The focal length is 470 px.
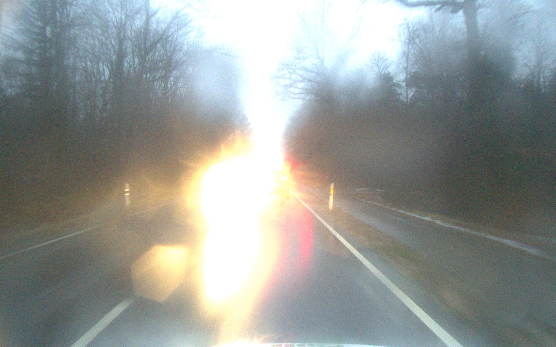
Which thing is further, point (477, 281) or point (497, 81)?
point (497, 81)

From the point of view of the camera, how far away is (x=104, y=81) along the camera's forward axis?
96.2 feet

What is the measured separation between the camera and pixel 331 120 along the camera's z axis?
195ft

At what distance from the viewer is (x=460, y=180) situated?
23.1m

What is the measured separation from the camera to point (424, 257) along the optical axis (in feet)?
27.9

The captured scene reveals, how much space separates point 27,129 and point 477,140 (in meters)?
23.8

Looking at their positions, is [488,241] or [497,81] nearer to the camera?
[488,241]

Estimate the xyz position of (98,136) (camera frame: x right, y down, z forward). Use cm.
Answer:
(-1373, -244, 3496)

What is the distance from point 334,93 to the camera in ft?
196

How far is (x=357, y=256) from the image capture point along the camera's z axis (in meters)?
8.78

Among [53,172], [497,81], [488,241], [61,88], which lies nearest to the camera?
[488,241]

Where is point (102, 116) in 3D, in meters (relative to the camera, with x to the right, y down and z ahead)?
(-13.49, -3.88, 35.08)

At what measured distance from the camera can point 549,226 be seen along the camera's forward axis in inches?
596

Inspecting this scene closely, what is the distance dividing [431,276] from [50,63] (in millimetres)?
28765

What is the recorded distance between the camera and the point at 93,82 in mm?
29239

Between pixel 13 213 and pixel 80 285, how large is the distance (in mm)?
14320

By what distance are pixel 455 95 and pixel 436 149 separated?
676cm

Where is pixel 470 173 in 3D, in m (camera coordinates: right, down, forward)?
(8.56, 0.15, 21.27)

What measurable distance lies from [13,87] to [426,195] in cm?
2544

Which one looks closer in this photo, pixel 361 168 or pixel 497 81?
pixel 497 81

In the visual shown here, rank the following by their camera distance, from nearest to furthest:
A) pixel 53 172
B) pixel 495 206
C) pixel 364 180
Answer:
pixel 495 206 < pixel 53 172 < pixel 364 180

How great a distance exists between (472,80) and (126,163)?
30.0 meters

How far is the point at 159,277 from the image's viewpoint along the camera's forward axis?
665cm
